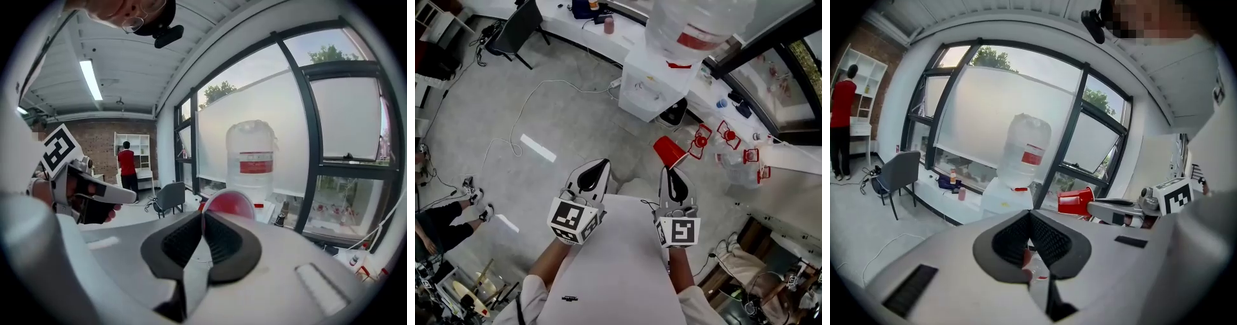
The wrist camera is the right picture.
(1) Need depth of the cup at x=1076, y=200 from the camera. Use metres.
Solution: 0.188
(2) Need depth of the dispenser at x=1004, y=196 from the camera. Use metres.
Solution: 0.507
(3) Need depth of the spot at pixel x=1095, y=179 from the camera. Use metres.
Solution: 1.192
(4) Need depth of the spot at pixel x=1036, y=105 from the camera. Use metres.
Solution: 1.079
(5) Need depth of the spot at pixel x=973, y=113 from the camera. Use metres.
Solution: 1.042
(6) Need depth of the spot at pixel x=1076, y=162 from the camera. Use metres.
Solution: 1.298
